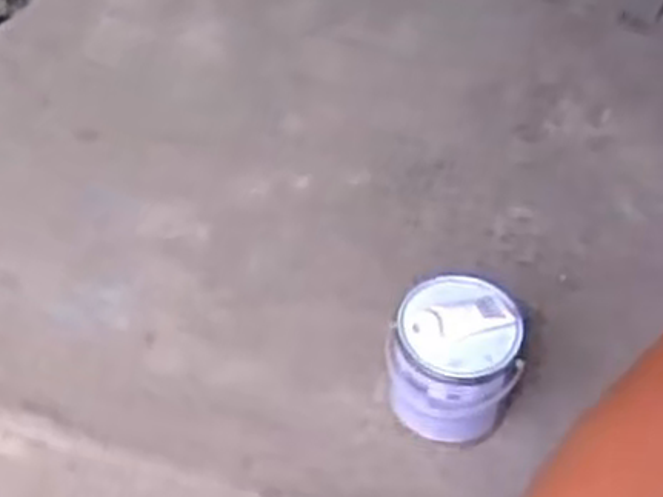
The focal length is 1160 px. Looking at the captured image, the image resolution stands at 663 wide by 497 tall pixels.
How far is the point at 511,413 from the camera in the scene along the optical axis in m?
1.570

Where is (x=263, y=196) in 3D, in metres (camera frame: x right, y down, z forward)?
(-0.109, -0.084, 1.944)

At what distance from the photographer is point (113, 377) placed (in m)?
1.637

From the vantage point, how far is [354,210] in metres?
1.920

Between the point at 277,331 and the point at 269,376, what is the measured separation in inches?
3.64

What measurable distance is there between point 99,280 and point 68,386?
0.726 feet

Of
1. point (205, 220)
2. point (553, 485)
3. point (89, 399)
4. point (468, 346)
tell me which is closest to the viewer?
point (553, 485)

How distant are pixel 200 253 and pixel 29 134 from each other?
0.449 meters

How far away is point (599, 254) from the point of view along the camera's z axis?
1.952 m

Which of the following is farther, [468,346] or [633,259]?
[633,259]

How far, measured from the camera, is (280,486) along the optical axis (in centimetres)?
148.6

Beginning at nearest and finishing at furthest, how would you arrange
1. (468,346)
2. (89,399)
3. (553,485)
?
(553,485) < (468,346) < (89,399)

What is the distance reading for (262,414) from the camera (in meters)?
1.598

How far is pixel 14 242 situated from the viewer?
1838mm

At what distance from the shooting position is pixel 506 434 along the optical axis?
60.86 inches

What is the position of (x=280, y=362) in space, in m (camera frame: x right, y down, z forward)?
(-0.071, 0.162, 1.663)

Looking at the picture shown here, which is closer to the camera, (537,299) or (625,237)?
(537,299)

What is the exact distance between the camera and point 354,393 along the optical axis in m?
1.594

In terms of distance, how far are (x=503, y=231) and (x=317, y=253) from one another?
299 millimetres

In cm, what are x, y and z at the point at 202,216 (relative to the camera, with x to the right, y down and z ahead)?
(-19.7, -4.8, 184.2)

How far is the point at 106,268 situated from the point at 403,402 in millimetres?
555

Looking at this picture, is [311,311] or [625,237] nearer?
[311,311]

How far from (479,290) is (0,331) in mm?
764
